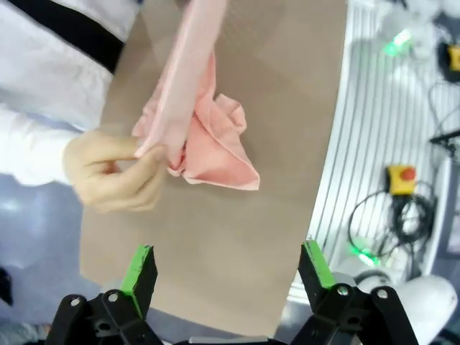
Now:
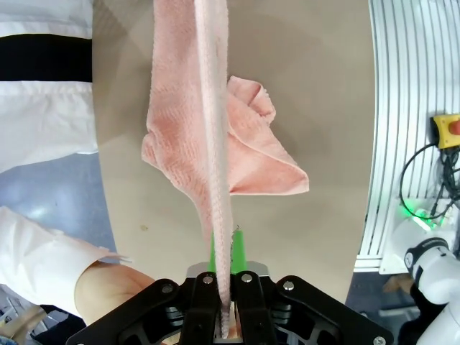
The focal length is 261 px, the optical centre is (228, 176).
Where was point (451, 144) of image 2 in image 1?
[401, 189]
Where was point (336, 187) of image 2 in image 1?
[284, 199]
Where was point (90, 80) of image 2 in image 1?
[113, 73]
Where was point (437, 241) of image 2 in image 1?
[378, 272]
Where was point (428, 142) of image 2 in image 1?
[380, 188]
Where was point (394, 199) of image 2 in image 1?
[342, 236]
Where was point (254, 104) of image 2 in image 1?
[231, 116]
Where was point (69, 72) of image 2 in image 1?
[101, 58]
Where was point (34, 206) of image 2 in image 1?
[13, 191]
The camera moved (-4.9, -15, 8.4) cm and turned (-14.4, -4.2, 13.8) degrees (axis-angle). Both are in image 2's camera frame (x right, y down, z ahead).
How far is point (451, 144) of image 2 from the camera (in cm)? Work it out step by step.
Same point in image 1: (401, 189)
Lens distortion: too large to triangulate
Estimated depth ≈ 46.2 cm
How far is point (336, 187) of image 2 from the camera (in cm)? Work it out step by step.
Same point in image 1: (284, 199)
Lens distortion: too large to triangulate
Estimated depth ≈ 48.3 cm
